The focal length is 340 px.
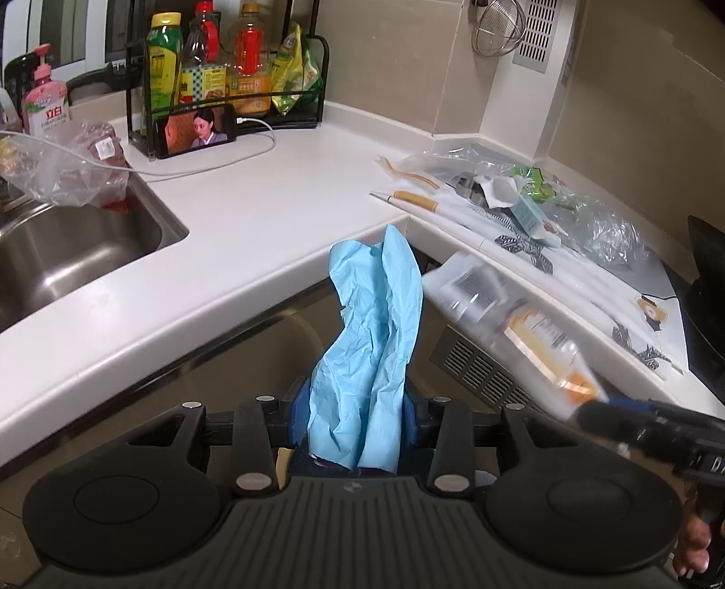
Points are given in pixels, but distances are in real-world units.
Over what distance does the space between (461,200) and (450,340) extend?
0.21 m

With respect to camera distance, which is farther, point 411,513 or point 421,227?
point 421,227

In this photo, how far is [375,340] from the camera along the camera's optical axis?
136 mm

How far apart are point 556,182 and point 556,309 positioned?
373 mm

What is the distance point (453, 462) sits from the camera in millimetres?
65

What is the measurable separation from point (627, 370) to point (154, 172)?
0.72 metres

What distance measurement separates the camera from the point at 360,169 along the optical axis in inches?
20.67

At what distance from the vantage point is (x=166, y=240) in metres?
0.35

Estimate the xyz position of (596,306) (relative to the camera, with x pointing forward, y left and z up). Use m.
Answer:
(0.328, -0.292, -0.006)

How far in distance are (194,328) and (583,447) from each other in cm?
27.1

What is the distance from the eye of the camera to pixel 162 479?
0.05 metres

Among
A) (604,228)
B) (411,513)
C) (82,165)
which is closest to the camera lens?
(411,513)

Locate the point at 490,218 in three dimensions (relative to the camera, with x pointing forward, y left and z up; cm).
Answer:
(43.6, -19.2, 11.7)

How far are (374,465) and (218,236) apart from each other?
29.9 centimetres

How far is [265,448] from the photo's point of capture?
0.07 m

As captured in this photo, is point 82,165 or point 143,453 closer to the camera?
point 143,453

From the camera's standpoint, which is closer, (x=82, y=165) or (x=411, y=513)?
(x=411, y=513)

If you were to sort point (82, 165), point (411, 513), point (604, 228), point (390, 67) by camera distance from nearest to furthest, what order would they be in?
1. point (411, 513)
2. point (82, 165)
3. point (604, 228)
4. point (390, 67)

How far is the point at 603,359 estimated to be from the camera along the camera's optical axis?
30.0 cm

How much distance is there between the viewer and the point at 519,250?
368mm

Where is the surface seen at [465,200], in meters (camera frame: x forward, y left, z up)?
(0.465, -0.165, 0.150)

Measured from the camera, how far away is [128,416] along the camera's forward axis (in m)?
0.25

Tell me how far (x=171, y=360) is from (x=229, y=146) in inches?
18.27
